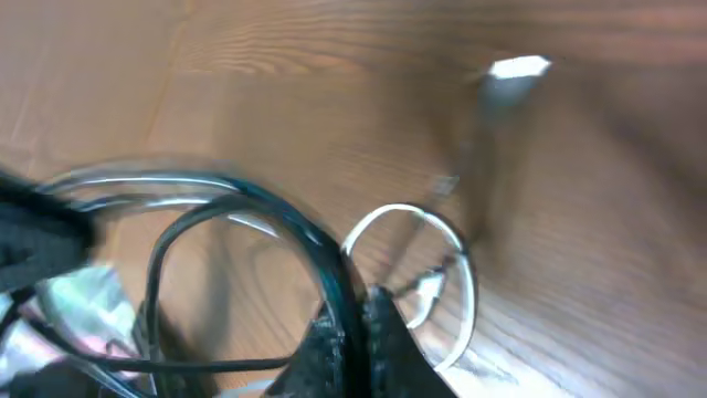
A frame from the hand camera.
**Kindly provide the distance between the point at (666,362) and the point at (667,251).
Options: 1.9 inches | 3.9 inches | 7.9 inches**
1.9 inches

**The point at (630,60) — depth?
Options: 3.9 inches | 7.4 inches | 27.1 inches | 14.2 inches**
7.4 inches

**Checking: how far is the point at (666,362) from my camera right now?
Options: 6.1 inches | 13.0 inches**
6.1 inches

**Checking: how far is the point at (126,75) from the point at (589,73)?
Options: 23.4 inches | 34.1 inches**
34.1 inches

